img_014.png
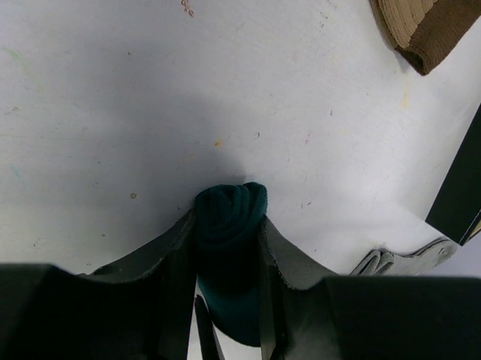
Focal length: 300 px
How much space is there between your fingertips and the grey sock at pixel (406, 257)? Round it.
37 centimetres
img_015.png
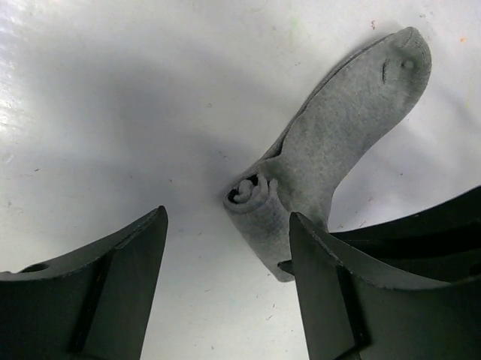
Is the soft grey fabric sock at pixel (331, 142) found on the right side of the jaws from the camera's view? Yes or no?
yes
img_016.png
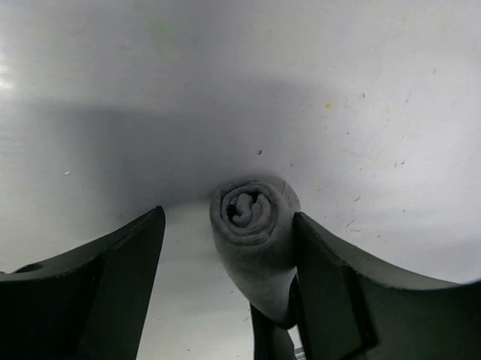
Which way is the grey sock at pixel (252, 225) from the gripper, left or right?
right
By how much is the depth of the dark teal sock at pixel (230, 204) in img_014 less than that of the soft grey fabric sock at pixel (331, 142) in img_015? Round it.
7 centimetres
